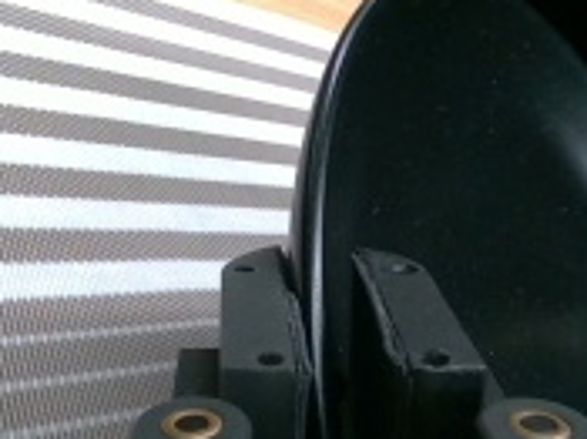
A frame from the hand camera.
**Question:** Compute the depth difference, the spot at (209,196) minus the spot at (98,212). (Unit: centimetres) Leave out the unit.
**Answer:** 4

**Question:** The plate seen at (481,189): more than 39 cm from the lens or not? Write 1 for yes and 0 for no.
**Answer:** 0

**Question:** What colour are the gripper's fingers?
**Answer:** They are dark grey or black.

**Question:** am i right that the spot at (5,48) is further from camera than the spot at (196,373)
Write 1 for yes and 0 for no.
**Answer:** 1

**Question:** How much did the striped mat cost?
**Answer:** I can't tell its price from the photo.

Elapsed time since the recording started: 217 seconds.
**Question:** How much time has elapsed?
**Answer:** 217 seconds have elapsed since the recording started.

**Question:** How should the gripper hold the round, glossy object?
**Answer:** Gently, by its rim.

